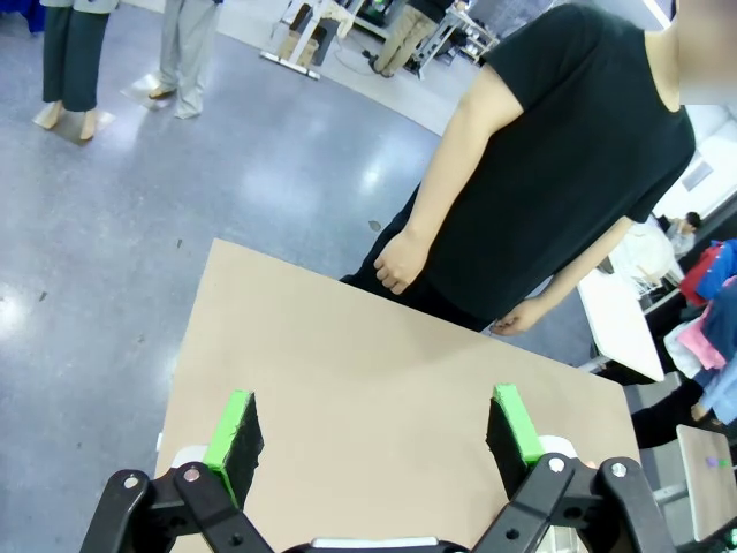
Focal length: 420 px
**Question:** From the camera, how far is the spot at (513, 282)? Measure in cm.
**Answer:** Maybe 77.6 cm.

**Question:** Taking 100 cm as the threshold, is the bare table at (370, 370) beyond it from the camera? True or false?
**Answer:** False.

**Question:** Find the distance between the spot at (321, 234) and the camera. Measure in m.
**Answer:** The spot at (321, 234) sits about 1.934 m away.

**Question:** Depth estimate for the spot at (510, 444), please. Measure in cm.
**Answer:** That's 11.1 cm.

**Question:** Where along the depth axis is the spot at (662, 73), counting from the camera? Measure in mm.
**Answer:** It's about 470 mm away.

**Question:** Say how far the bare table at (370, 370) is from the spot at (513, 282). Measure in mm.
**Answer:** Around 339 mm.

